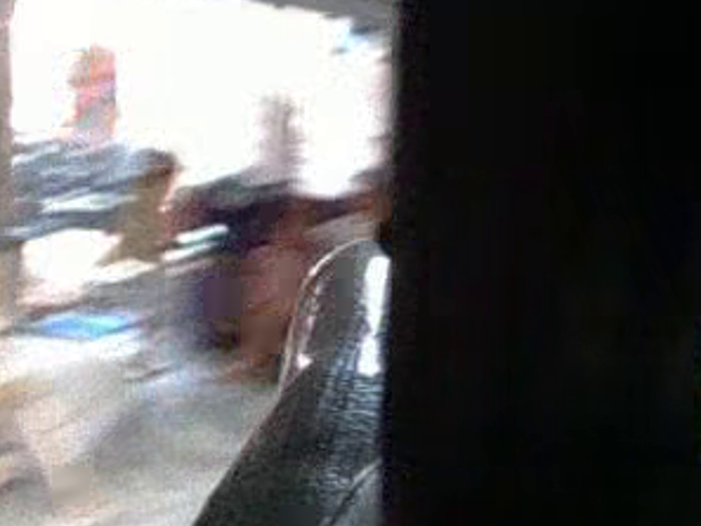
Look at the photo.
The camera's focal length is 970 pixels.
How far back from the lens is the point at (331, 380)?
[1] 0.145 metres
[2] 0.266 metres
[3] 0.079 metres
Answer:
[3] 0.079 metres
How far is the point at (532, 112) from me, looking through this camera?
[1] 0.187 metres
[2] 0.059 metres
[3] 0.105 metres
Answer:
[2] 0.059 metres
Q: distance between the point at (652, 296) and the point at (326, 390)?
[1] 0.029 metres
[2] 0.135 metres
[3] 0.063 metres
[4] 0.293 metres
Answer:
[1] 0.029 metres
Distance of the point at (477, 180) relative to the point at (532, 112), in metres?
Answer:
0.005 metres
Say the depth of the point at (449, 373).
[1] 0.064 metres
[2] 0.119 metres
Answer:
[1] 0.064 metres
